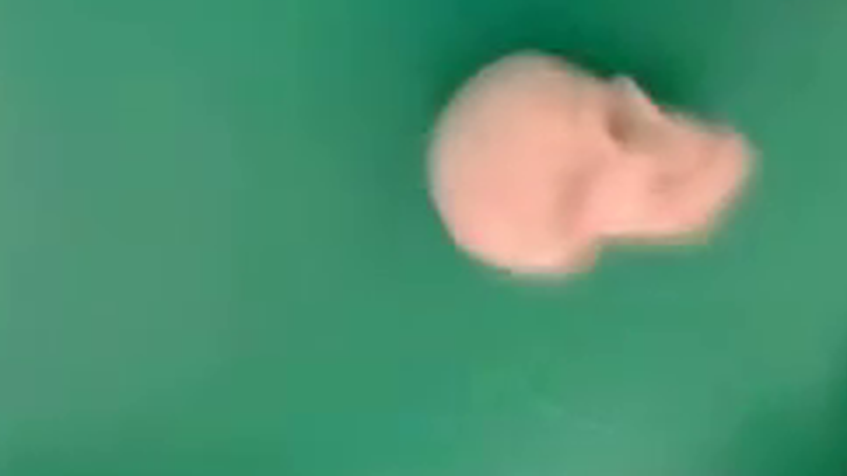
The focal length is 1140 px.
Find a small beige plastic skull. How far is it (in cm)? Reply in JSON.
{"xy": [568, 166], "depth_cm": 12.3}
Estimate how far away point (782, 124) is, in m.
0.124
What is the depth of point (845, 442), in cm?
16.1
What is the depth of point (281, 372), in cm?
13.6
